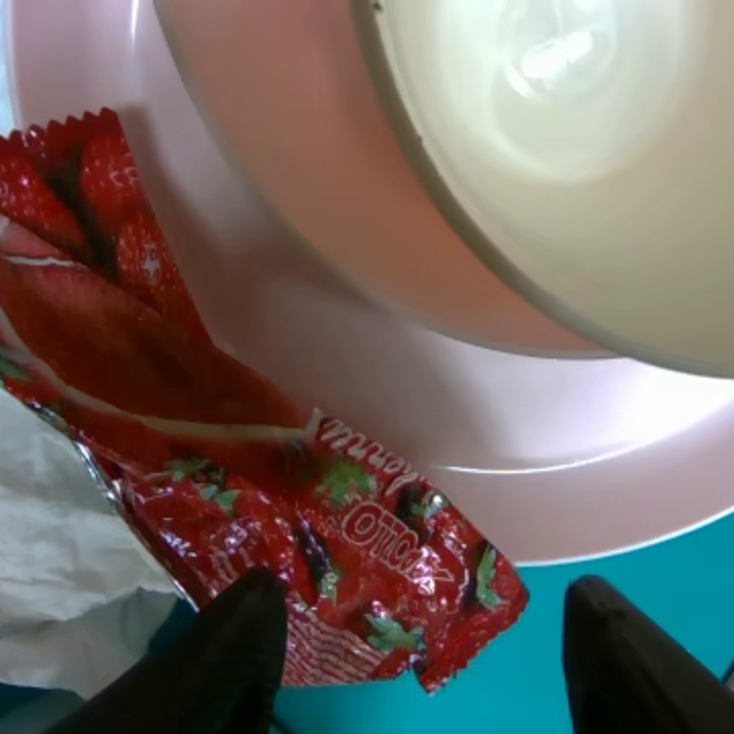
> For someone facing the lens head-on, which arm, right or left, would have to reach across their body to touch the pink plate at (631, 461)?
right
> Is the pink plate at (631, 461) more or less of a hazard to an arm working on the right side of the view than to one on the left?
more
